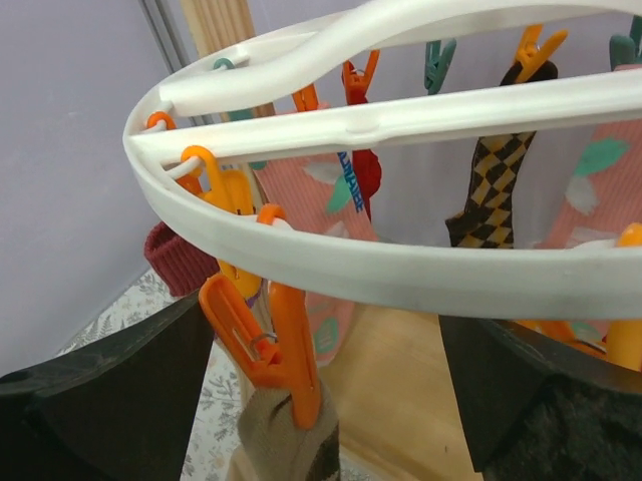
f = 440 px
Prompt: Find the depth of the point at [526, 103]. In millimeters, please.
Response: 155 millimeters or so.

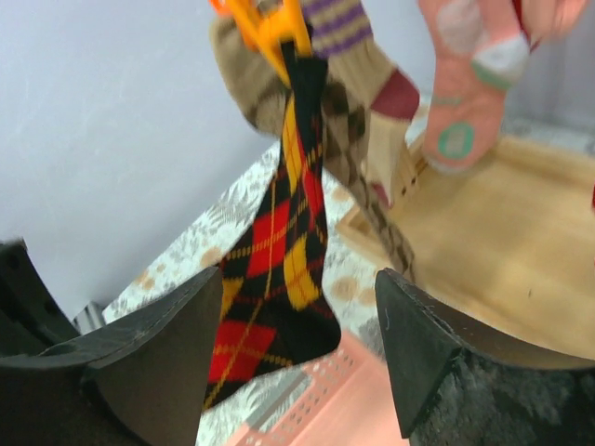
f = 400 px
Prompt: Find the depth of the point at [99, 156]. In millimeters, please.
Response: 715 millimeters or so.

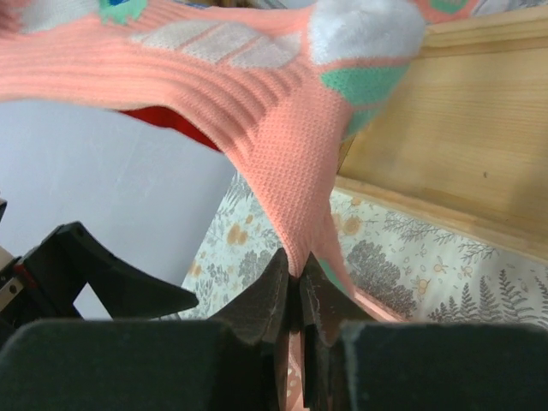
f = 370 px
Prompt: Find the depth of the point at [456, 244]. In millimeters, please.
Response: 385 millimeters or so.

